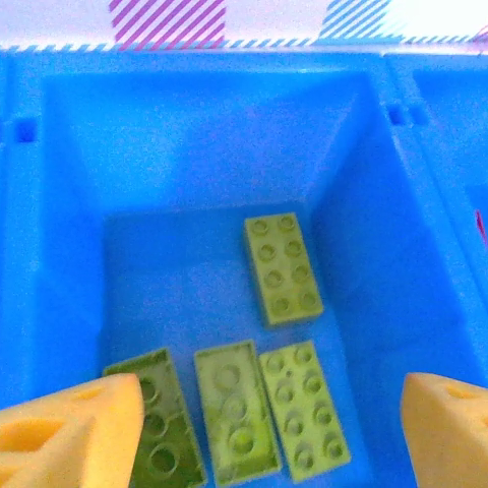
Prompt: Which way should you move, and how far in each direction, so you point directly at the blue tray at 202,142? Answer in a sentence.
Response: To point right at the blue tray at 202,142, I need to shift 3.2 cm to the left and 3.2 cm up.

Prompt: How far ahead, along the approach direction, is the blue tray at 202,142 from the gripper fingers? Answer in a sentence.
Response: The approach depth from the fingertips to the blue tray at 202,142 is about 13.1 cm.

